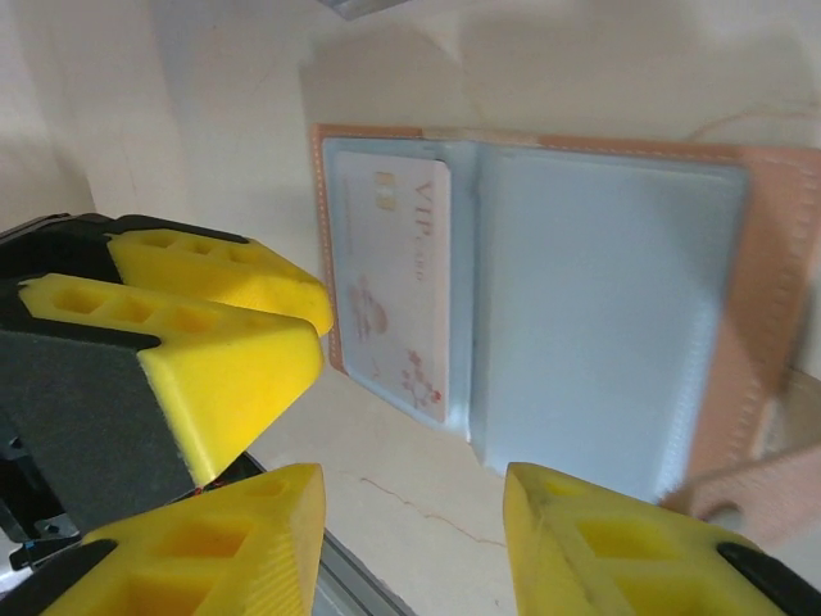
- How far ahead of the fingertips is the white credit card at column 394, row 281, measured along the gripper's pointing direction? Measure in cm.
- About 8.5 centimeters.
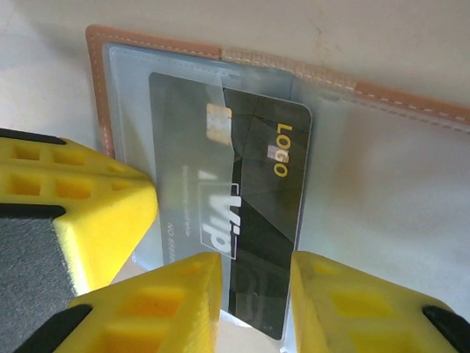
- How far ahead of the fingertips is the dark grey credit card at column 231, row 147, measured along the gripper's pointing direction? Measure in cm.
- About 2.0 centimeters.
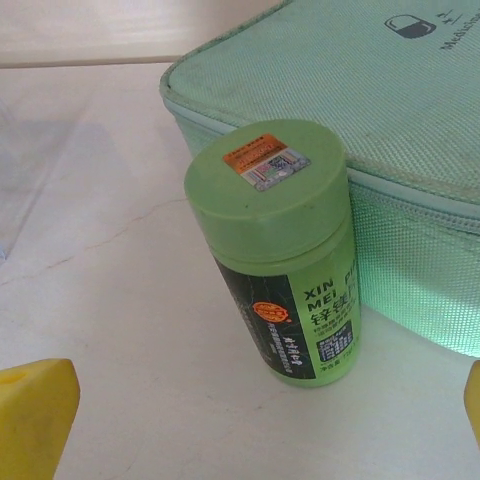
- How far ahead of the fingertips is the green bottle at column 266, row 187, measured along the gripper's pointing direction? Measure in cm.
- About 3.6 centimeters.
